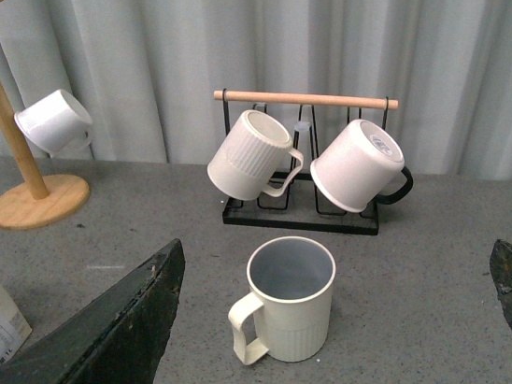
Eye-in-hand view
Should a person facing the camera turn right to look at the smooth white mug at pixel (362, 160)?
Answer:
no
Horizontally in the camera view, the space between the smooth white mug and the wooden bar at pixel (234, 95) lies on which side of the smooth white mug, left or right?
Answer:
left
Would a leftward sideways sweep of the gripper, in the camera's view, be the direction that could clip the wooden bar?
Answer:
yes
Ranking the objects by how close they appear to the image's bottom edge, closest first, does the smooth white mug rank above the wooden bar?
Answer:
yes
